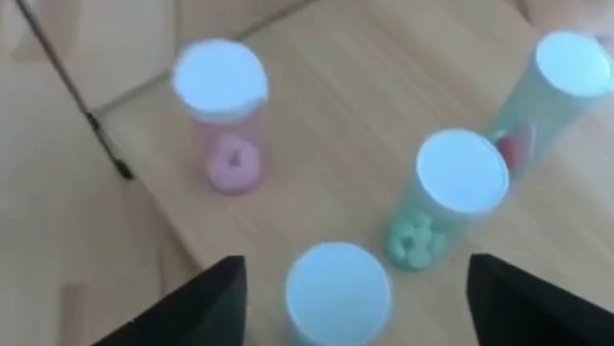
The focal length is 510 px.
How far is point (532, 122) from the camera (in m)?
0.17
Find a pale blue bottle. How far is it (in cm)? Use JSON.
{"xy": [338, 298], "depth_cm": 12.1}
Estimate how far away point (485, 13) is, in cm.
24.8
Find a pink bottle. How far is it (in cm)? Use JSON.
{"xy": [218, 112], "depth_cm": 14.3}
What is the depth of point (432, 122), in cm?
21.8
